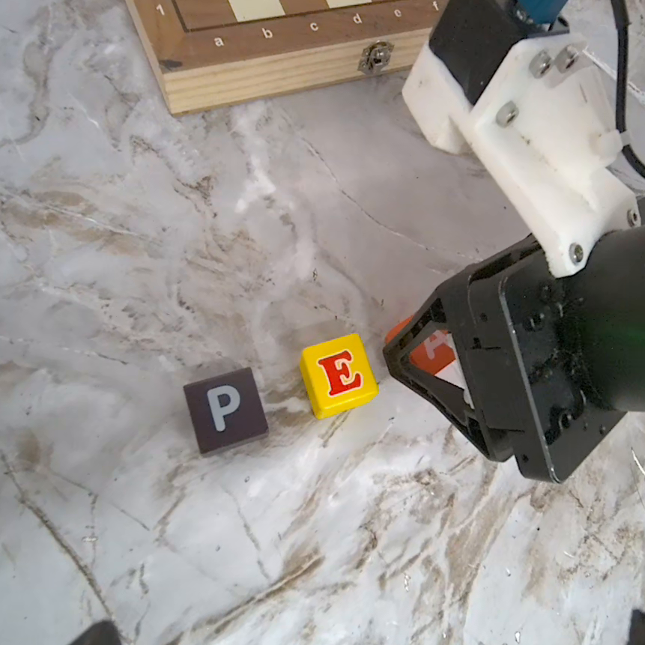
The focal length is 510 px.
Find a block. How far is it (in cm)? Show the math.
Location: (337, 372)
Endpoints: (325, 341), (348, 408)
Apparent size = √((348 − 325)² + (408 − 341)²) = 71 px
Actual size ≈ 3.0 cm
Distance = focal length × actual size ÷ apparent size = 510 × 3.0 ÷ 71 = 21.5 cm
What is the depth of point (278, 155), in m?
0.27
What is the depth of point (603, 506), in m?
0.27
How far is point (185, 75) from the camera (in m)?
0.24
